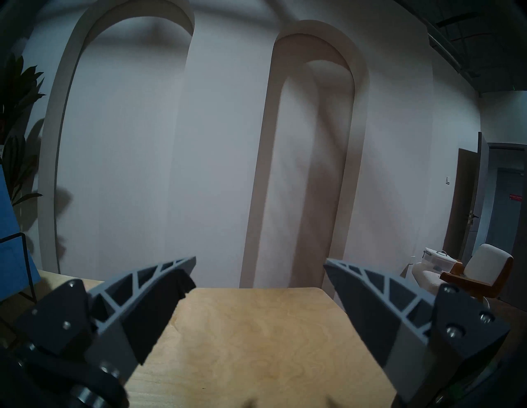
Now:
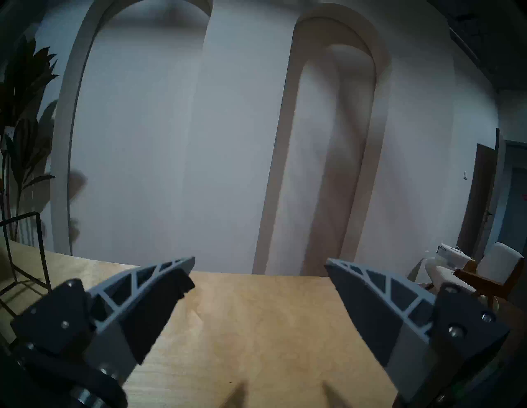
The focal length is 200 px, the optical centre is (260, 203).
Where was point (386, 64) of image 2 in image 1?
[364, 77]
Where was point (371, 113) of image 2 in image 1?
[351, 125]
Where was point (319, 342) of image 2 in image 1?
[291, 351]
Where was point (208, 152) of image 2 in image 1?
[192, 167]
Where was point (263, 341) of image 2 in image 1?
[236, 351]
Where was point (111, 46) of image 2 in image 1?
[96, 64]
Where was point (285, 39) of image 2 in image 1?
[265, 57]
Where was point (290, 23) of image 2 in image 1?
[270, 41]
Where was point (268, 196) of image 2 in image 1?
[253, 209]
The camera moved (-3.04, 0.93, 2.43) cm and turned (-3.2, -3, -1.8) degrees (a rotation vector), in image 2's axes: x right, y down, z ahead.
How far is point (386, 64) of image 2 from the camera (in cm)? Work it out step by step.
Match in image 1: (364, 77)
Lens distortion: too large to triangulate
Depth by eye ~ 130.1 cm
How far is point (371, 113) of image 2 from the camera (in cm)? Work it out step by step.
Match in image 1: (351, 125)
Lens distortion: too large to triangulate
Depth by eye ~ 147.8 cm
